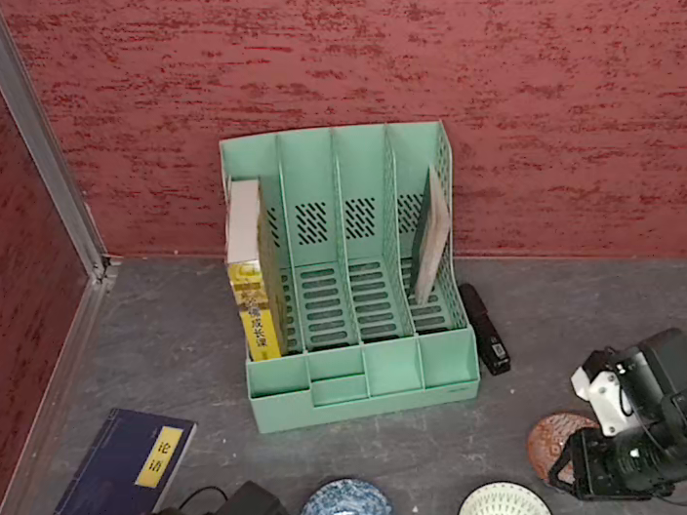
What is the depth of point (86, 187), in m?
1.154
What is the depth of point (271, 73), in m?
0.989
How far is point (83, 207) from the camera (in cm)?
117.2
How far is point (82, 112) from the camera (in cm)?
104.6
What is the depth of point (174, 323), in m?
1.151
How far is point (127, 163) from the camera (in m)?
1.117
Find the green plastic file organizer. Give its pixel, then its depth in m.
(342, 208), 1.154 m
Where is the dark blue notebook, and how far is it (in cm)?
(130, 469), 96.9 cm
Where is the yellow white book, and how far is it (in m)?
(243, 198), 0.933 m
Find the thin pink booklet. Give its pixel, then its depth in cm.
(439, 214), 104.0 cm
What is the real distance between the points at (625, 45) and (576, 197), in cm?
27.2
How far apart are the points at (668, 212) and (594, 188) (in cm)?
14.5
